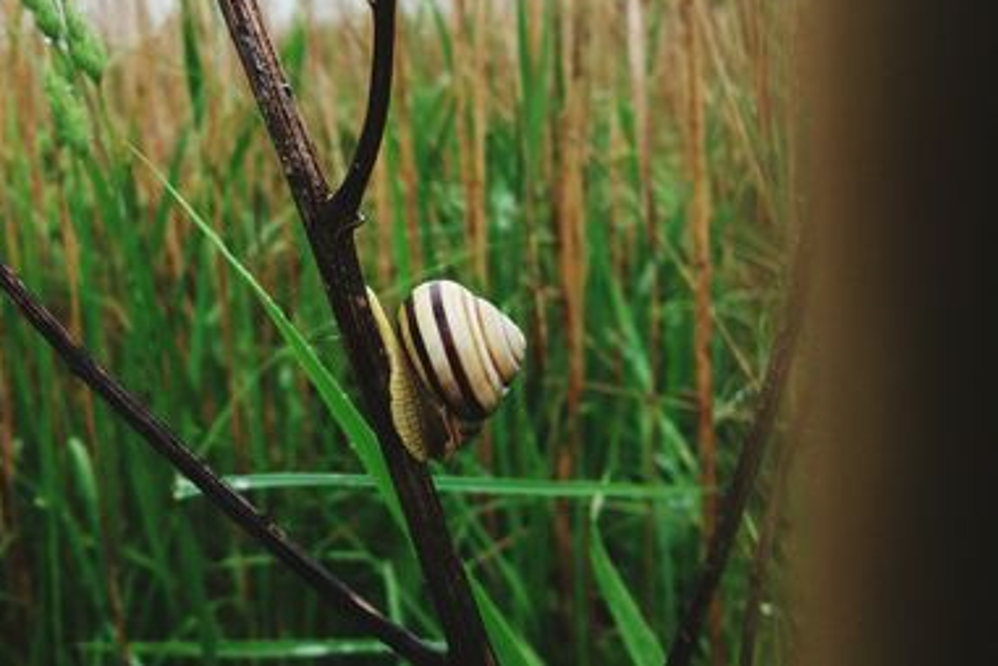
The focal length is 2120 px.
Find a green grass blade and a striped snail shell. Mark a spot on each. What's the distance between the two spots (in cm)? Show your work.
Green grass blade: at (449, 489), depth ≈ 30.8 cm
Striped snail shell: at (446, 365), depth ≈ 25.8 cm
Offset across the image ≈ 2.0 cm
Depth offset = 30.8 - 25.8 = 5.0 cm
Distance = sqrt(offset across the image^2 + depth offset^2) = sqrt(2.0^2 + 5.0^2) = 5.4 cm
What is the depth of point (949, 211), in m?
0.149
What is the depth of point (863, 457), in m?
0.152
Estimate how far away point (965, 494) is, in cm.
15.0
